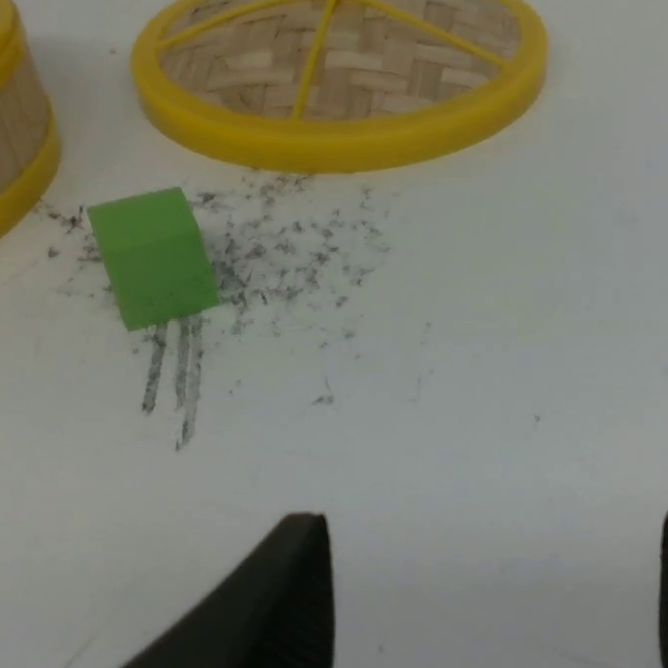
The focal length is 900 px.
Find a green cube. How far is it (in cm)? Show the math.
Pixel: (149, 240)
Opposite edges: (135, 196), (174, 318)
Size in the image = sqrt((174 - 135)^2 + (318 - 196)^2) = 128 px
Real size ≈ 4.8 cm
Distance from the camera = focal length * real size / size in the image = 900 * 4.8 / 128 = 33.8 cm
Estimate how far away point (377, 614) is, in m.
0.25
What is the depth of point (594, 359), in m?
0.32
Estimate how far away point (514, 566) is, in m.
0.26
